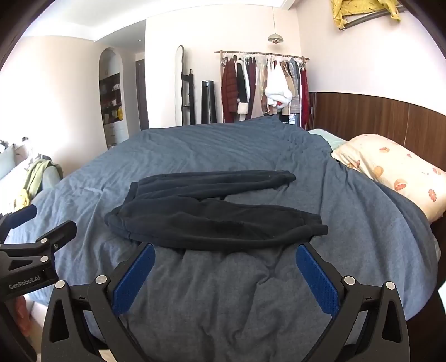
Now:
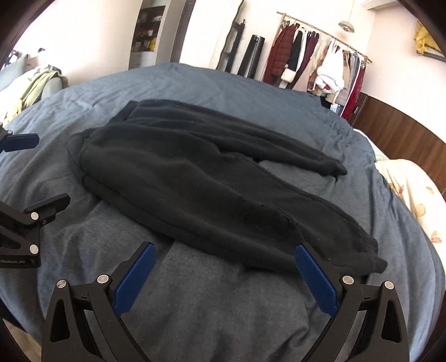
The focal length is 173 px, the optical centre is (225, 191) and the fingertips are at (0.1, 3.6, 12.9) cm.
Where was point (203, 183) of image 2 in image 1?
[192, 220]
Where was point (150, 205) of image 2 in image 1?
[169, 236]
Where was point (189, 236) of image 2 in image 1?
[191, 243]
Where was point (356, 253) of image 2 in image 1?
[297, 228]
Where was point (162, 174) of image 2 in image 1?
[170, 221]
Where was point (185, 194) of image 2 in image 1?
[184, 227]
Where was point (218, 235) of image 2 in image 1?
[205, 239]
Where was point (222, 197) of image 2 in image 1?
[202, 223]
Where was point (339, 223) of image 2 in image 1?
[279, 215]
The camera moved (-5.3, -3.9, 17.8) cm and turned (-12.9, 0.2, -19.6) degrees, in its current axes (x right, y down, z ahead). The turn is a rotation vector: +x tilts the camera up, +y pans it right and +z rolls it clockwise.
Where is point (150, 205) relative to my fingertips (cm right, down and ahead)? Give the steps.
Match in image 1: (169, 236)
Lens distortion: small
Corrected for the turn = (169, 236) rotated by (12.9, -0.2, 19.6) degrees = (164, 176)
Parallax in y = 176 - 205 = -29 px
Pixels from centre = 176 - 191 = -15 px
Depth = (focal length × move down - pixels from centre × move ahead) / parallax = (173 × (-3.9) - (-15) × 17.8) / (-29) = (-674.7 - (-267)) / (-29) = -407.7 / (-29) = 14.1 cm
Right of the camera ≈ -6.6 cm
Down from the camera ≈ 1.3 cm
From the fingertips = (right, down, depth) - fingertips = (-6.6, 1.3, 14.1) - (0.1, 3.6, 12.9) = (-6.7, -2.3, 1.2) cm
Between the fingers? no
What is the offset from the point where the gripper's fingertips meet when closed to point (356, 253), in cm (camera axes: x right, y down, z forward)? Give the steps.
Match in image 1: (297, 228)
Lens distortion: too large to triangulate
Estimated depth ≈ 17.4 cm
Right of the camera ≈ 17.9 cm
Down from the camera ≈ 8.5 cm
From the fingertips = (right, down, depth) - fingertips = (17.9, 8.5, 17.4) - (0.1, 3.6, 12.9) = (17.8, 4.9, 4.5) cm
Between the fingers? no
